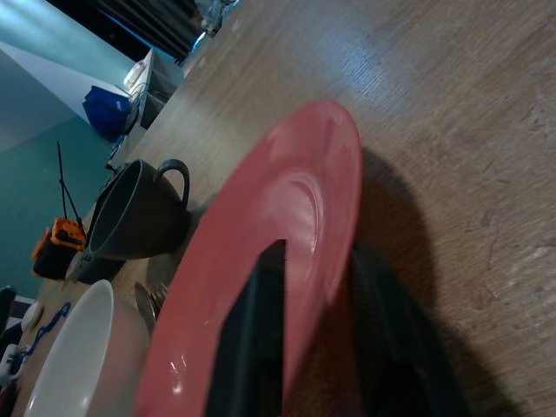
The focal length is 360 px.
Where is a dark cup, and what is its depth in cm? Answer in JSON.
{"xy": [143, 219], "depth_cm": 28.9}
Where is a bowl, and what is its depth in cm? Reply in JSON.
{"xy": [91, 369], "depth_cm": 29.8}
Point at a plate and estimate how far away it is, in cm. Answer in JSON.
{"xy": [294, 191], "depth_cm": 20.1}
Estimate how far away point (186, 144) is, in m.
0.449
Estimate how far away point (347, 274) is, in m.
0.102
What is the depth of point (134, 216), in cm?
28.3
